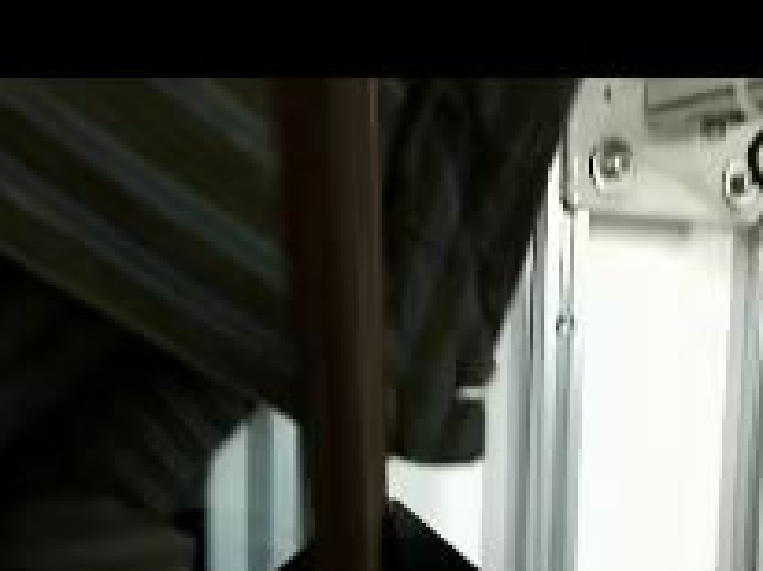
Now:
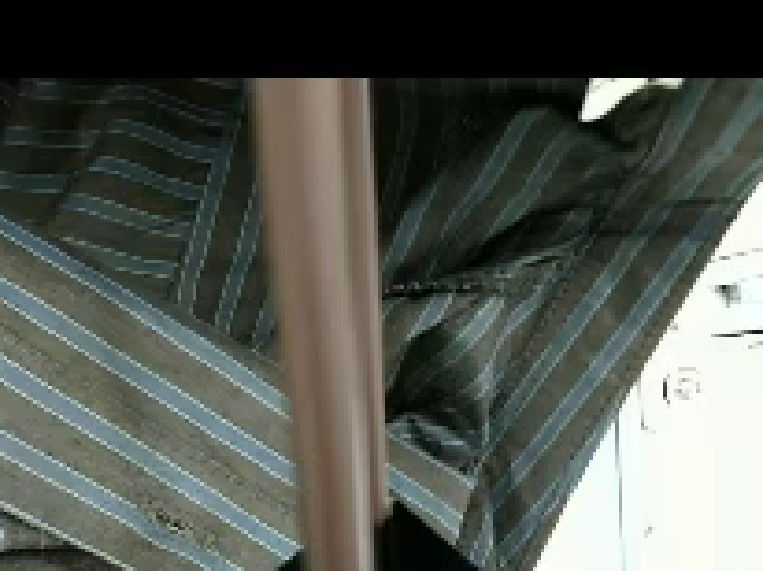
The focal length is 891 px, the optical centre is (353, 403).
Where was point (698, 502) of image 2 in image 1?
[616, 301]
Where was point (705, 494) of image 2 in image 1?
[624, 295]
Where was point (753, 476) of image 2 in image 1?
[675, 282]
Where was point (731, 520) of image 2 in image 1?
[648, 326]
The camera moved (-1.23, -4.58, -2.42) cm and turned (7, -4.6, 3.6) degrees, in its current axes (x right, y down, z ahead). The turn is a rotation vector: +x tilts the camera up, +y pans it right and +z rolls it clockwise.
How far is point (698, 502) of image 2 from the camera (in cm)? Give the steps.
In image 1: (616, 301)
Lens distortion: small
Corrected for the turn = (616, 301) rotated by (-7, 4.6, -3.6) degrees = (690, 390)
Disparity in y = 390 - 502 = -112 px
Pixels from centre = 390 - 403 = -13 px
Depth = (focal length * move down - pixels from centre * move ahead) / disparity = (891 * (-4.58) - (-13) * (-2.42)) / (-112) = (-4080.78 - 31.46) / (-112) = -4112.24 / (-112) = 36.7 cm
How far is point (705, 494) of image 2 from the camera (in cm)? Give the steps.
In image 1: (624, 295)
Lens distortion: small
Corrected for the turn = (624, 295) rotated by (-7, 4.6, -3.6) degrees = (697, 384)
Disparity in y = 384 - 494 = -110 px
Pixels from centre = 384 - 403 = -19 px
Depth = (focal length * move down - pixels from centre * move ahead) / disparity = (891 * (-4.58) - (-19) * (-2.42)) / (-110) = (-4080.78 - 45.98) / (-110) = -4126.76 / (-110) = 37.5 cm
